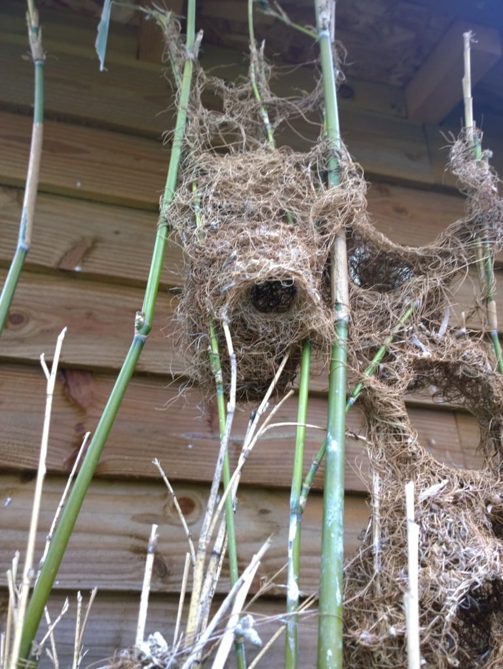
The hanging weaver nest at (256, 236) is roughly 9 in across.
End to end, the hanging weaver nest at (256, 236) spans about 17 in.
The nest entrance hole at (377, 269) has a depth from the camera of 42 in.
In the real world, the longest dimension of the cut reed stem at (351, 402) is about 11 in.
